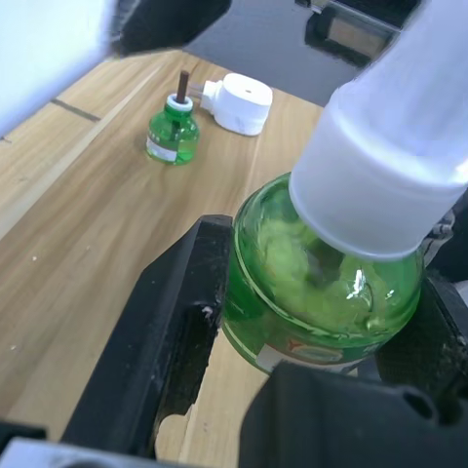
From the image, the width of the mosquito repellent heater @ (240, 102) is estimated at 0.073m.
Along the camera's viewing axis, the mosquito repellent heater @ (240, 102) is 0.398m out.
